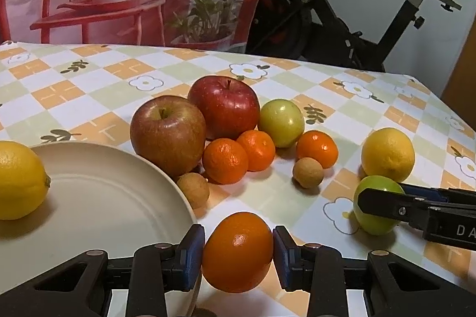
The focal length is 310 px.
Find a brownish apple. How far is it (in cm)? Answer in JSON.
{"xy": [167, 134], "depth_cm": 23.3}
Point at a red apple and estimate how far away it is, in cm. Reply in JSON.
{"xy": [224, 105], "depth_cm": 28.0}
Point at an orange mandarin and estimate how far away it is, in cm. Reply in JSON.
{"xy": [237, 248], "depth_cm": 14.5}
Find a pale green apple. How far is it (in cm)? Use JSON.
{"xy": [281, 123], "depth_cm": 30.3}
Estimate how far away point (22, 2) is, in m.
0.582
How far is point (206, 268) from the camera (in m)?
0.150
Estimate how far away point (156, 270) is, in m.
0.092
